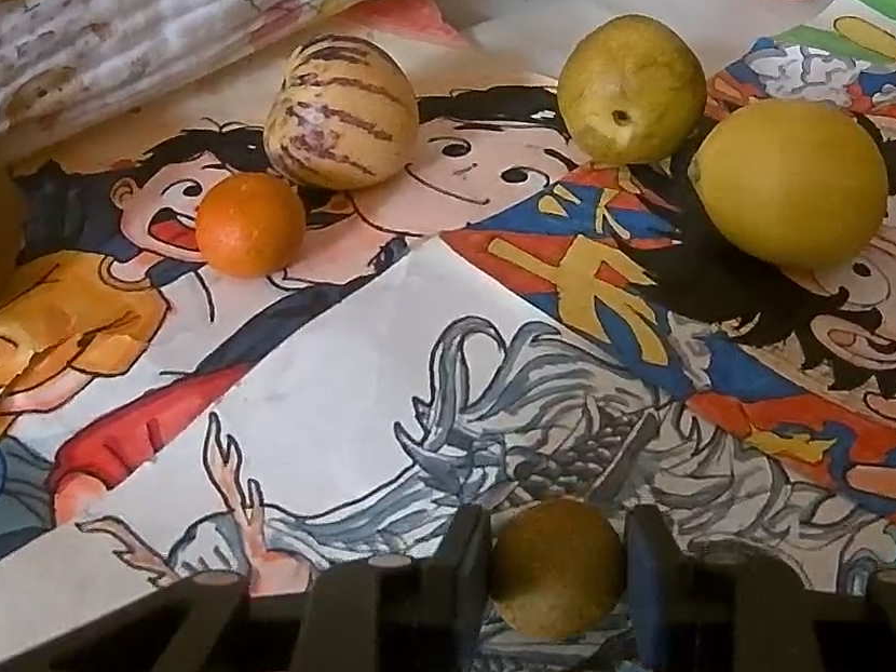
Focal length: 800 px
1. With a single light equally far from each, which of the round yellow-brown fruit at x=792, y=185 or the small round brown fruit at x=558, y=565 would shade a bigger patch of the surface behind it?
(a) the round yellow-brown fruit
(b) the small round brown fruit
a
2. To wedge a folded napkin into the gap between the small round brown fruit at x=558, y=565 and the round yellow-brown fruit at x=792, y=185, which side of the round yellow-brown fruit at x=792, y=185 should it go against, from the camera's view: right or left?
(a) right
(b) left
b
3. Holding which one near the lens would let the robot see less of the scene, the small round brown fruit at x=558, y=565 or the round yellow-brown fruit at x=792, y=185?
(a) the small round brown fruit
(b) the round yellow-brown fruit
b
4. If this image were shown on a transparent display and viewed from its back, is the small round brown fruit at x=558, y=565 to the left or right of the round yellow-brown fruit at x=792, y=185?
(a) left
(b) right
b
5. If they were exactly equal in size, which would fill less of the frame: the small round brown fruit at x=558, y=565 or the round yellow-brown fruit at x=792, y=185?
(a) the round yellow-brown fruit
(b) the small round brown fruit
a
